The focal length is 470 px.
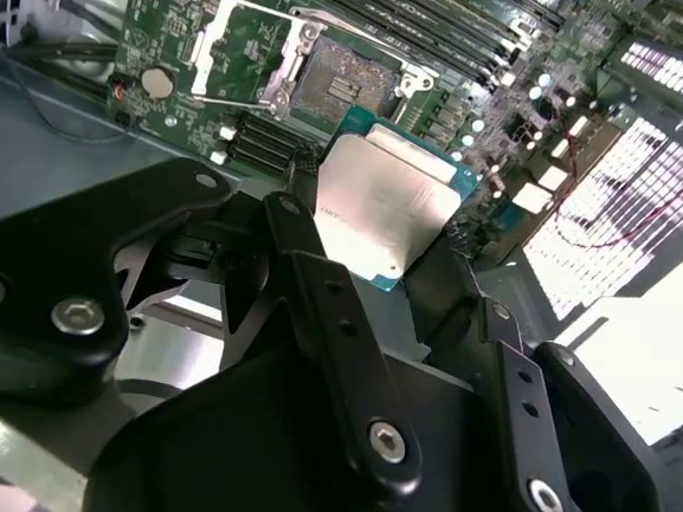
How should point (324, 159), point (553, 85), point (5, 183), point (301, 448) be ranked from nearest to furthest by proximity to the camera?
point (301, 448), point (324, 159), point (5, 183), point (553, 85)

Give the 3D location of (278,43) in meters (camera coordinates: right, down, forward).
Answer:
(-0.040, -0.136, 0.294)

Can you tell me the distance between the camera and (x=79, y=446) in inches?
2.28

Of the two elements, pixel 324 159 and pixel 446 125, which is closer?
pixel 324 159

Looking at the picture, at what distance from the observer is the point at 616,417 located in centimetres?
9.7

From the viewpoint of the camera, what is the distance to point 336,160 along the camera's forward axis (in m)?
0.136

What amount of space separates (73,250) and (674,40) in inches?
10.96

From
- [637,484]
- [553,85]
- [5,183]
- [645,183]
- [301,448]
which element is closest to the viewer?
[301,448]

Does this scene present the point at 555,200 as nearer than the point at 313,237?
No

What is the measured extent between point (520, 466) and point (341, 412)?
0.029 m

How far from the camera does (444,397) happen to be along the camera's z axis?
8.6 cm

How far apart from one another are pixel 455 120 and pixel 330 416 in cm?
29.4

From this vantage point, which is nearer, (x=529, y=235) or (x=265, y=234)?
(x=265, y=234)

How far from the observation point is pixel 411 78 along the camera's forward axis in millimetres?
302

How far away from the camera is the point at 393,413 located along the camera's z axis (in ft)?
0.219

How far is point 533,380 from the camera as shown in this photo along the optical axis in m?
0.093

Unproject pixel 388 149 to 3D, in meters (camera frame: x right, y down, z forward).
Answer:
(0.014, -0.031, 0.138)

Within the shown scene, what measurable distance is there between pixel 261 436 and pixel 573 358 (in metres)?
0.085

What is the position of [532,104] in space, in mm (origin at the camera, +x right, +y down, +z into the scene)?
(129, -103, 315)

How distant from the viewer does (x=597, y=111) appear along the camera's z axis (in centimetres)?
31.1

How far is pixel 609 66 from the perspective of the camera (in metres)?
0.296

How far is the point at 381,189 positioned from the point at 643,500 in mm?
94

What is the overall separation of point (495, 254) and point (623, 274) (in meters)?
0.117
